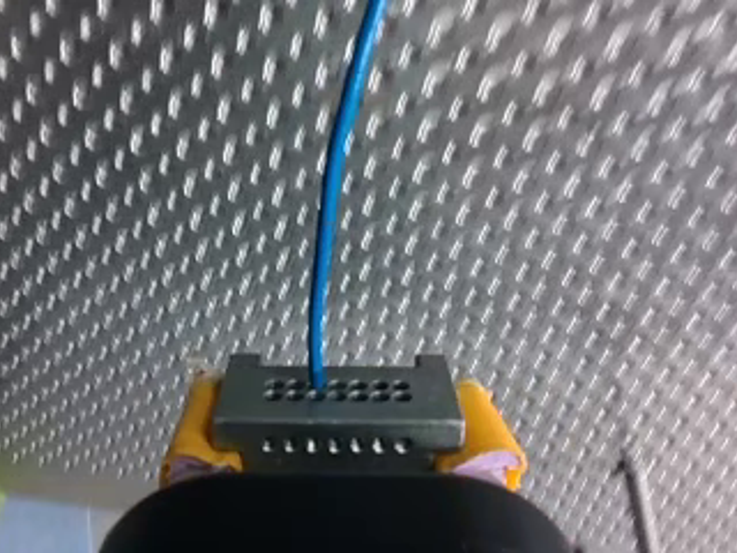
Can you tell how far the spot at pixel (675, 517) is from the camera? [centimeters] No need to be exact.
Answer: ~44 centimeters
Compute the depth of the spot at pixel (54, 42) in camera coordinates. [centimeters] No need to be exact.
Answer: ~26 centimeters
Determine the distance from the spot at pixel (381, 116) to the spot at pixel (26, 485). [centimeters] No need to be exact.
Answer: ~44 centimeters
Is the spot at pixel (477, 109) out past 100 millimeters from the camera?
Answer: yes
